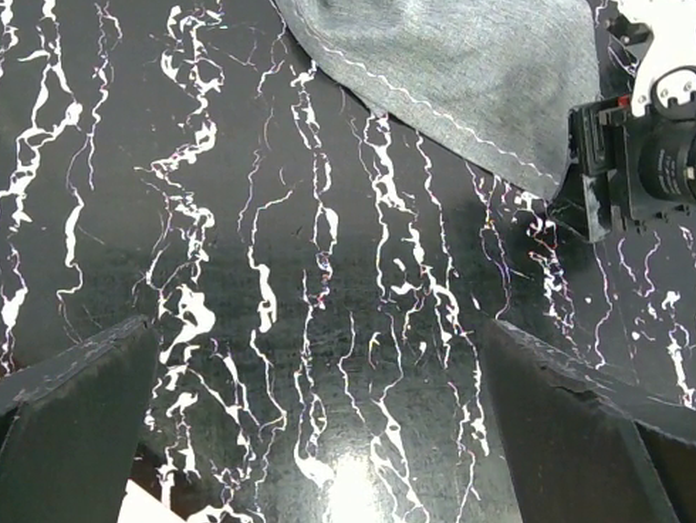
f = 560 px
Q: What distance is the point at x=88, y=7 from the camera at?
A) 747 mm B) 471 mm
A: B
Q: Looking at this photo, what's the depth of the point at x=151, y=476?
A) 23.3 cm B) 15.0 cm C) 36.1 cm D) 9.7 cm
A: C
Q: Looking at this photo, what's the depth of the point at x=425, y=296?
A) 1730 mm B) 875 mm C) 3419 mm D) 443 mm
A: D
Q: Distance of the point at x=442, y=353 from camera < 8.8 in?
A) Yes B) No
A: B
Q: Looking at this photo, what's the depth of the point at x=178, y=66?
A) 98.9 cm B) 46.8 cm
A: B
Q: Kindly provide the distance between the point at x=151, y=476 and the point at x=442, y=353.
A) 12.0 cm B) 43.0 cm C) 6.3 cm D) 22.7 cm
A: D
